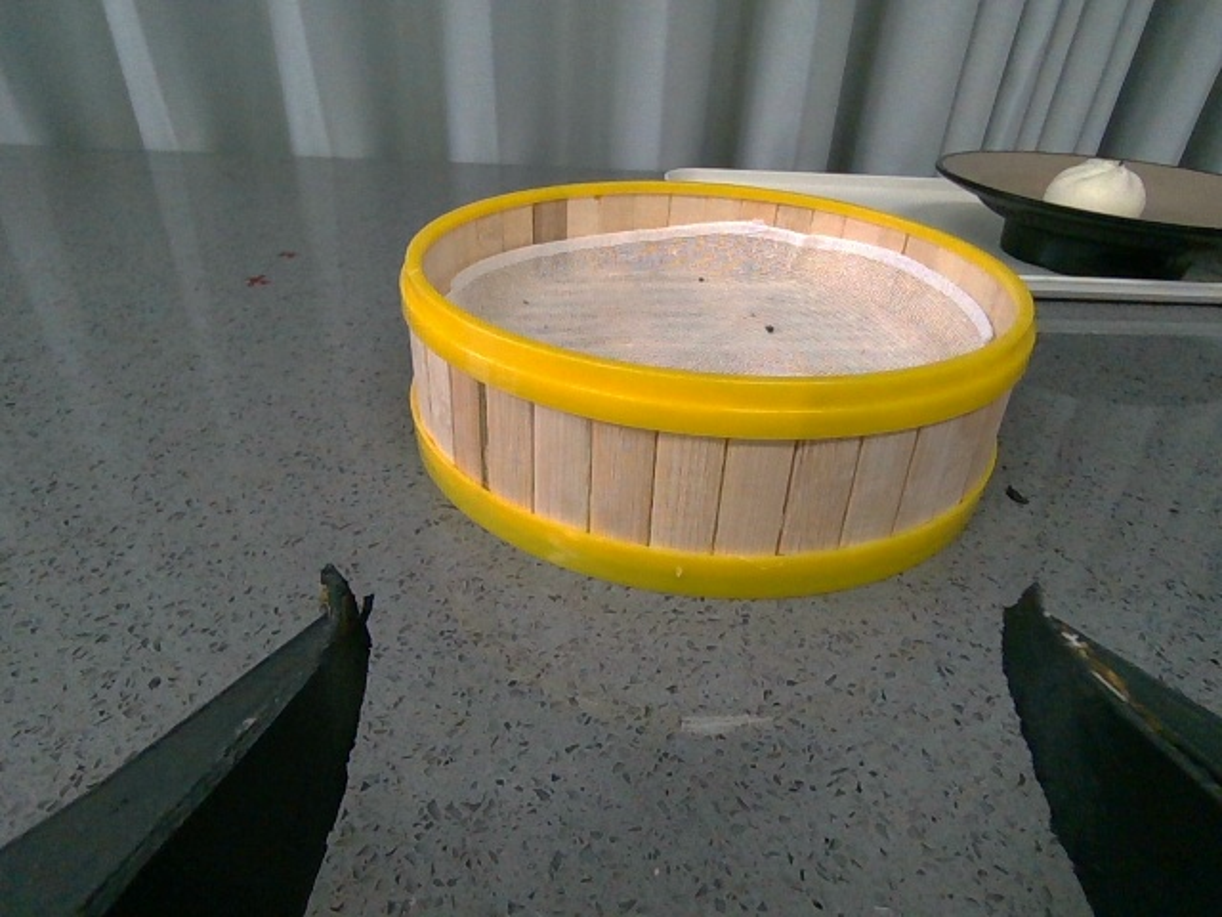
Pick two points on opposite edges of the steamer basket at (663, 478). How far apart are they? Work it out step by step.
Real span ≈ 17.5 cm
Edge pixels: (416, 369), (1002, 411)
Apparent span = √((1002 - 416)² + (411 - 369)²) = 588 px
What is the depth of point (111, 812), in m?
0.064
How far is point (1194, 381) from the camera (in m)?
0.357
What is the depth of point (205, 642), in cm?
19.1
